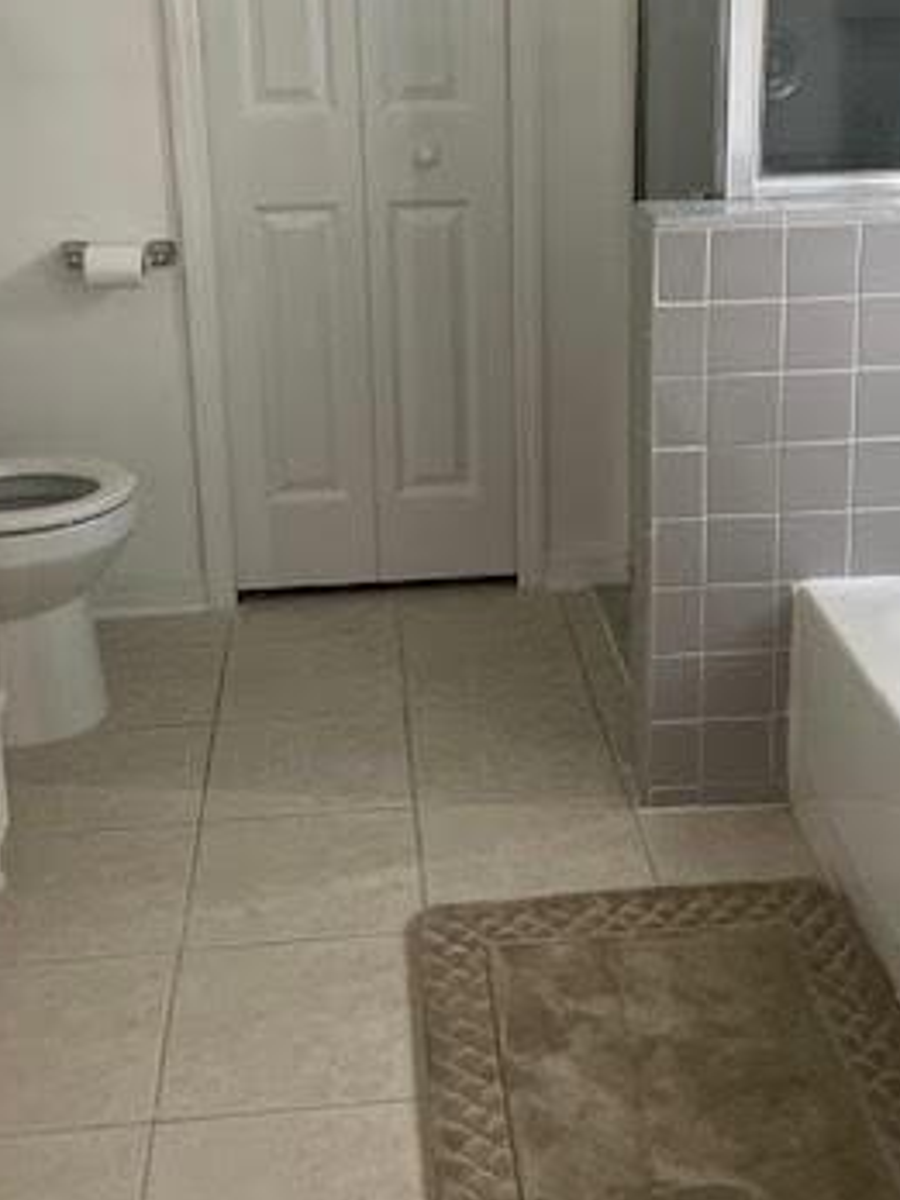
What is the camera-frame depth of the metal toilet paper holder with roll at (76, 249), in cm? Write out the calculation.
Edge pixels: (59, 258), (178, 255)
True span across the view ≈ 22.6 cm
Span in the image = sqrt((178 - 59)^2 + (258 - 255)^2) = 119 px
Focal length ≈ 1710 px
Distance = focal length * true span / span in the image = 1710 * 22.6 / 119 = 324.8 cm
